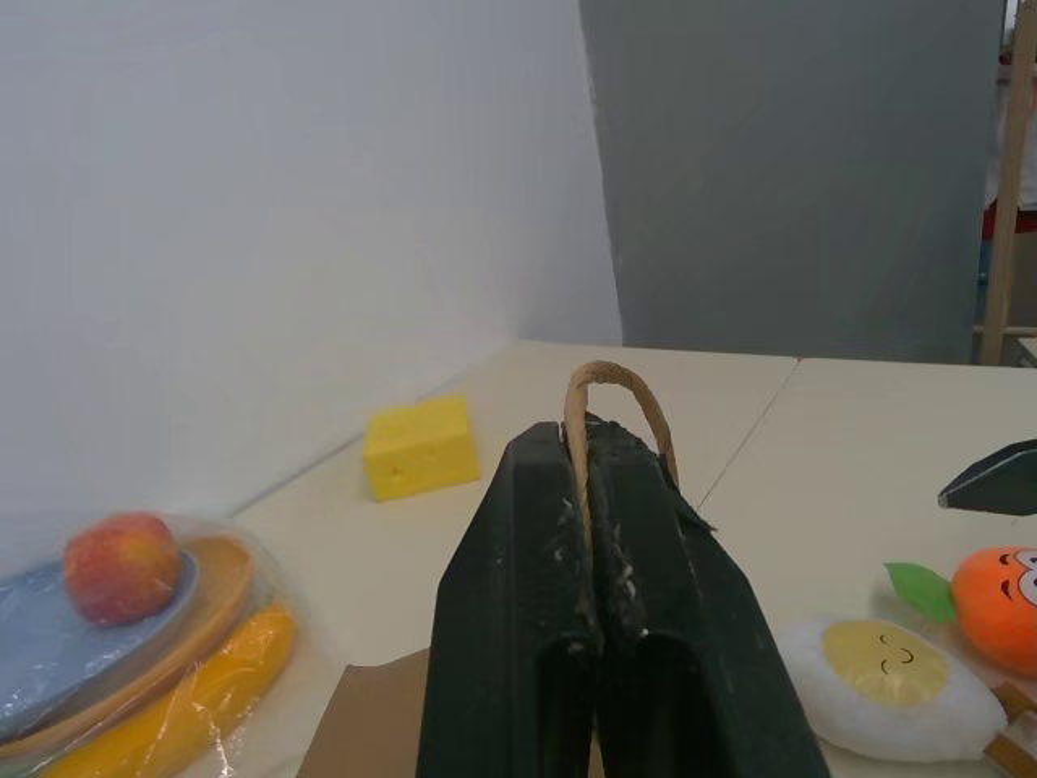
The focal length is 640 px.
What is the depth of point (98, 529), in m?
0.43
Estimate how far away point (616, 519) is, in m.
0.07
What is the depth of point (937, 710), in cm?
25.7
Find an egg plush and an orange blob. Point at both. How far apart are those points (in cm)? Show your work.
Egg plush: pixel (883, 696), depth ≈ 26.5 cm
Orange blob: pixel (995, 582), depth ≈ 30.5 cm
Offset in the image plane ≈ 8.5 cm
Depth offset = 30.5 - 26.5 = 4.0 cm
Straight-line distance = √(offset in the image plane² + depth offset²) = √(8.5² + 4.0²) = 9.4 cm
